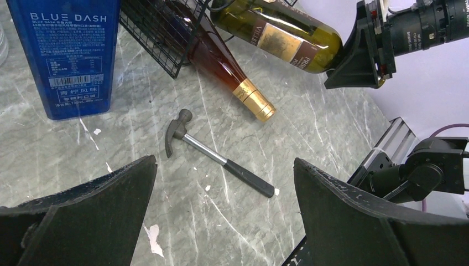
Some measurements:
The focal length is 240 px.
Query: Suppose the gold cap at column 246, row 91 and the blue bottle at column 66, row 27 trade spots. Would the gold cap at column 246, row 91 then be the one farther left in the image?
(A) no (B) yes
Result: B
Query: Is a right pan the correct fix for the blue bottle at column 66, row 27 being off-centre?
(A) yes (B) no
Result: B
Query: Measuring the gap starting at the gripper and ending at the green wine bottle at column 262, row 21, which direction would the ruler point, from the camera's view, right or left?
(A) left (B) right
Result: B
Query: Zoomed in at the bottom of this image and scrolling up, which of the gold cap at column 246, row 91 or the green wine bottle at column 262, row 21 comes into view first?
(A) the green wine bottle (B) the gold cap
Result: B
Query: If a loop walks image rows from top to bottom, which of the green wine bottle at column 262, row 21 or the gold cap at column 246, row 91 does it hit last?
(A) the green wine bottle (B) the gold cap
Result: B
